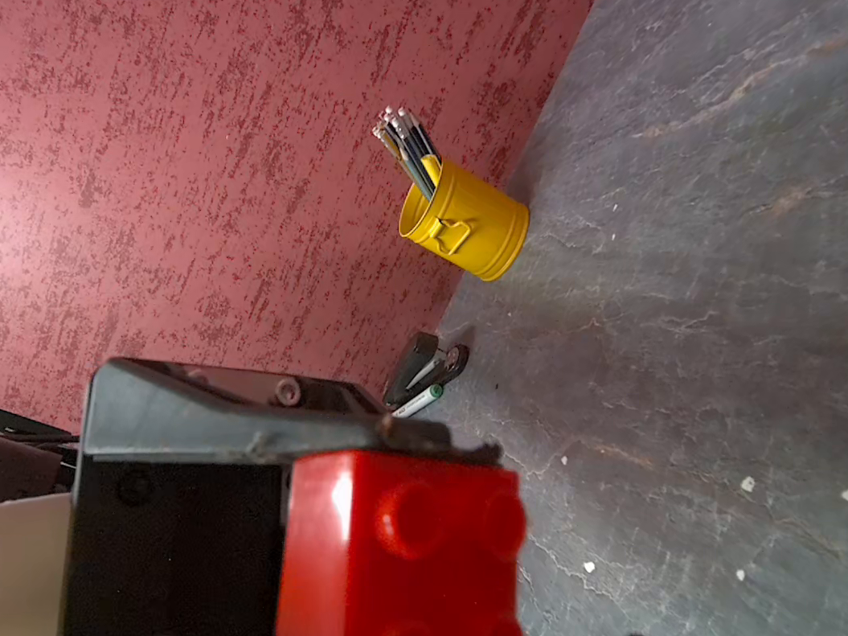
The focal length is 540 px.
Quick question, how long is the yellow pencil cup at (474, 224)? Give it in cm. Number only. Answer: 13.7
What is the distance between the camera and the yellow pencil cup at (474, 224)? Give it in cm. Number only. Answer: 56.7
